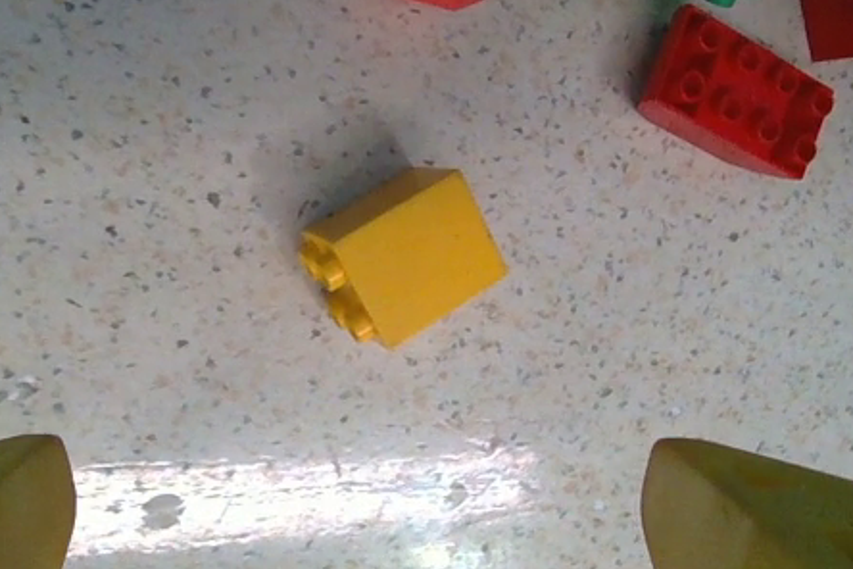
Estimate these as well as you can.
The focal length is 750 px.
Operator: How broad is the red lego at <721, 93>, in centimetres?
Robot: 3.5 cm
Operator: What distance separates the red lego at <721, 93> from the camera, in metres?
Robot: 0.225 m
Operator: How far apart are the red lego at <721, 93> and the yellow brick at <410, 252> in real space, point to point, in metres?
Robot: 0.115 m
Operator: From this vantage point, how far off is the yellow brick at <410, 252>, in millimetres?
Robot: 187 mm
